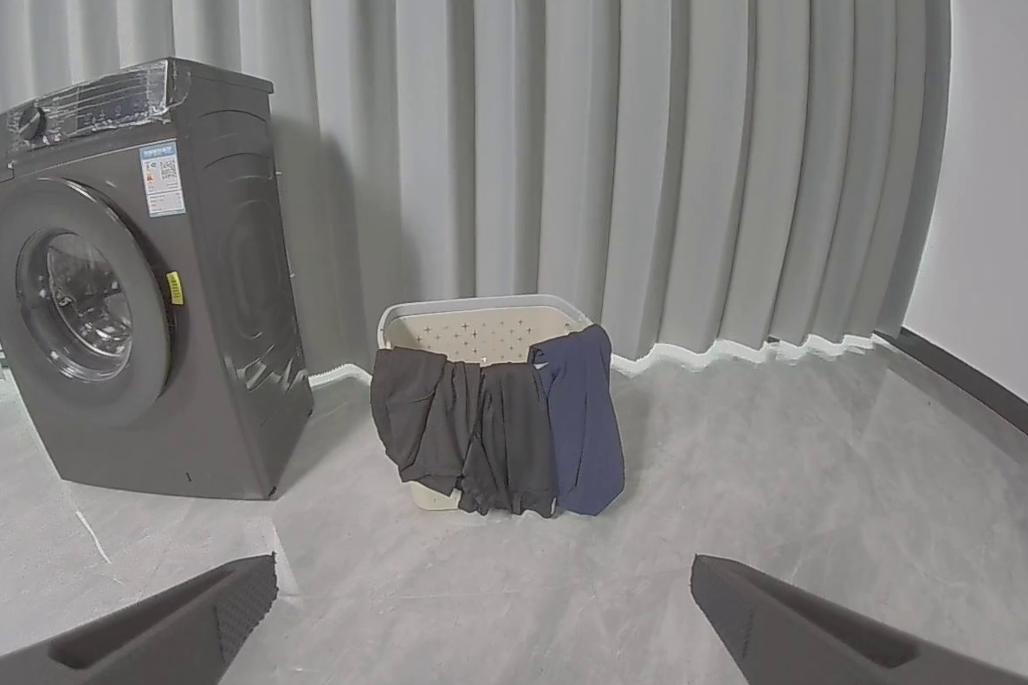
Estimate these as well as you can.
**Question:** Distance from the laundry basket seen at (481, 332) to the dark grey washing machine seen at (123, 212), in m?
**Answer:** 0.724 m

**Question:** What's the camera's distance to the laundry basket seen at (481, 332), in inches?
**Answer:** 38.7 in

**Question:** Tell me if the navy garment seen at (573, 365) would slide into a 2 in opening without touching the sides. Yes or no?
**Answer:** no

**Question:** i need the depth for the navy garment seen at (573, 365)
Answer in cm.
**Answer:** 73.0 cm

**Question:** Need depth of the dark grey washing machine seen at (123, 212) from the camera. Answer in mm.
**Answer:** 608 mm

